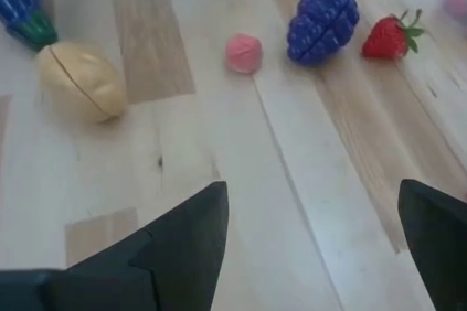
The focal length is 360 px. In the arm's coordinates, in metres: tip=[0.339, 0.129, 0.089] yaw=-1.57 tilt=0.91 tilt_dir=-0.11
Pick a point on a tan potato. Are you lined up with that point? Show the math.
Tan potato: at (78, 76)
Going straight down, the gripper lands at: (271, 264)
Error right in the image ≈ -0.119 m
Error up in the image ≈ 0.094 m
Image right, in the arm's axes = (cos(yaw), sin(yaw)) = (cos(-1.57), sin(-1.57)) = (0.001, -1.000)
Image up, in the arm's axes = (-sin(yaw), cos(yaw)) = (1.000, 0.001)
Move = error right × image right + error up × image up = -0.119 × (0.001, -1.000) + 0.094 × (1.000, 0.001) = (0.094, 0.119) m
Goal = tip + move = (0.339, 0.129) + (0.094, 0.119) = (0.433, 0.248) m
Distance to move = √(0.094² + 0.119²) = 0.152 m
Lined up (within 0.02 m)? 0.152 ≥ 0.02, so no
